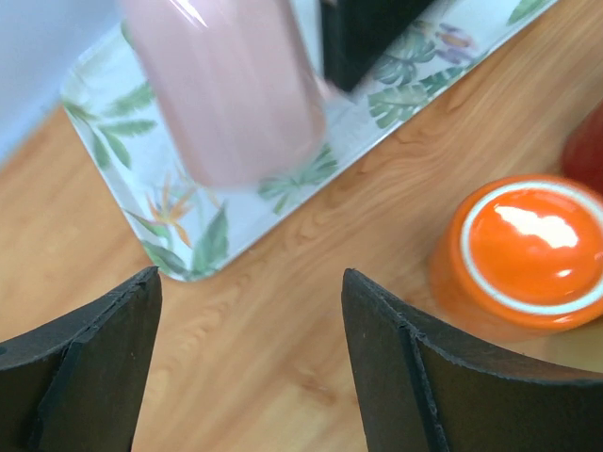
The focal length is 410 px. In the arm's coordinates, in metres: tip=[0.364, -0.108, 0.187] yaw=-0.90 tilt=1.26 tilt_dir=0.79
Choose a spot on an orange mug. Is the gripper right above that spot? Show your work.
Orange mug: pixel (536, 259)
Where the gripper would land: (330, 329)
Error right in the picture ≈ 0.118 m
Error up in the picture ≈ 0.022 m
Picture right, in the arm's axes = (cos(yaw), sin(yaw)) = (cos(-0.90), sin(-0.90)) = (0.622, -0.783)
Picture up, in the arm's axes = (-sin(yaw), cos(yaw)) = (0.783, 0.622)
Move = error right * picture right + error up * picture up = 0.118 * (0.622, -0.783) + 0.022 * (0.783, 0.622) = (0.091, -0.079) m
Target = tip + move = (0.364, -0.108) + (0.091, -0.079) = (0.455, -0.187) m
Distance to move = sqrt(0.091^2 + (-0.079)^2) = 0.121 m
Lined up (within 0.02 m)? 0.121 >= 0.02, so no
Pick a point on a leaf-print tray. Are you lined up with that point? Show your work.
Leaf-print tray: pixel (195, 223)
Where the gripper would land: (330, 329)
Error right in the picture ≈ -0.113 m
Error up in the picture ≈ 0.093 m
Picture right, in the arm's axes = (cos(yaw), sin(yaw)) = (cos(-0.90), sin(-0.90)) = (0.622, -0.783)
Picture up, in the arm's axes = (-sin(yaw), cos(yaw)) = (0.783, 0.622)
Move = error right * picture right + error up * picture up = -0.113 * (0.622, -0.783) + 0.093 * (0.783, 0.622) = (0.003, 0.146) m
Target = tip + move = (0.364, -0.108) + (0.003, 0.146) = (0.367, 0.038) m
Distance to move = sqrt(0.003^2 + 0.146^2) = 0.146 m
Lined up (within 0.02 m)? 0.146 >= 0.02, so no
